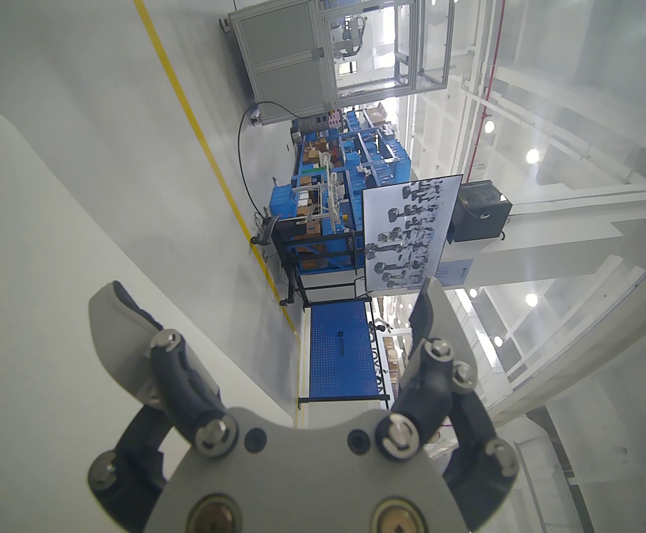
How far is the surface at x=533, y=397 from me, looking through this camera? -> The surface at x=533, y=397 sits about 13.2 feet away.
depth from camera for the surface at x=404, y=52 -> It's roughly 8.1 feet from the lens.
Is the surface at x=367, y=210 in excess of 4.3 feet from the lens? -> Yes
the surface at x=93, y=402 further from lens than the surface at x=130, y=238 -> No
How far does the surface at x=567, y=345 lie from the point of view of this shot? -> Its depth is about 11.2 feet.
What depth would a depth sensor at the camera report for the surface at x=164, y=99? -> Somewhere near 4.2 feet.
